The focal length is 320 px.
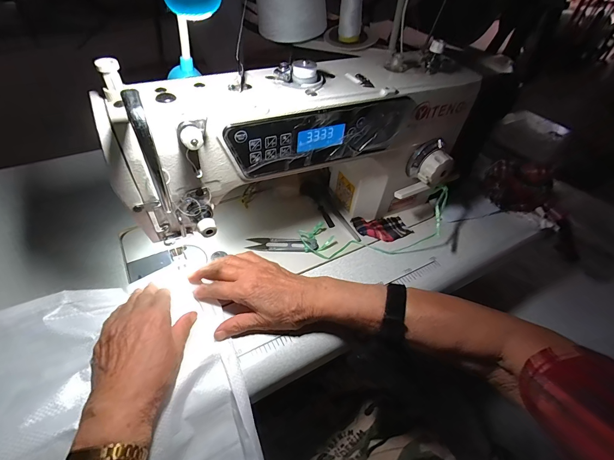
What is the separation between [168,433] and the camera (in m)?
0.30

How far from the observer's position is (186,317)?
0.35 m

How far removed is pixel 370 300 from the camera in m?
0.34

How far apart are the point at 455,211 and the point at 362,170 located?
0.19 m

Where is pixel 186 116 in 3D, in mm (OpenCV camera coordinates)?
(-100, -94, 262)

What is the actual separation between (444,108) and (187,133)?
0.31 meters

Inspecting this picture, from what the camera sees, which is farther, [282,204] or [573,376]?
[282,204]

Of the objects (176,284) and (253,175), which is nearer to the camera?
(253,175)

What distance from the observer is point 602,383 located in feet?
0.75

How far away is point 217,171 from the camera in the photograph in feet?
1.01

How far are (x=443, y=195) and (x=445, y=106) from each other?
4.84 inches

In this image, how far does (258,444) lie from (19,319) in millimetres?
269

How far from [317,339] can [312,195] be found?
0.25m

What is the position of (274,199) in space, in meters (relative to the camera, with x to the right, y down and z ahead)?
(-0.053, -0.049, 0.506)

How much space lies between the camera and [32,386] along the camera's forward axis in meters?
0.28

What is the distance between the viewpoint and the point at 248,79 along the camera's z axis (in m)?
0.32

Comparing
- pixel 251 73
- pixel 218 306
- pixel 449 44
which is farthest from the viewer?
pixel 449 44

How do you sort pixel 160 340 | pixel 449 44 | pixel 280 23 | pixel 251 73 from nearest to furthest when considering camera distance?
pixel 160 340 → pixel 251 73 → pixel 280 23 → pixel 449 44

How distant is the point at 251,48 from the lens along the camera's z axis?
3.696 feet

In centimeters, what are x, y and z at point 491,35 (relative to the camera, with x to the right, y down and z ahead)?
(82.6, -87.0, 141.4)

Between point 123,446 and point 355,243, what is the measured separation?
34.1 cm

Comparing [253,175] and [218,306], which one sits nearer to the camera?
[253,175]

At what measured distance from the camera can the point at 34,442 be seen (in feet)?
0.84
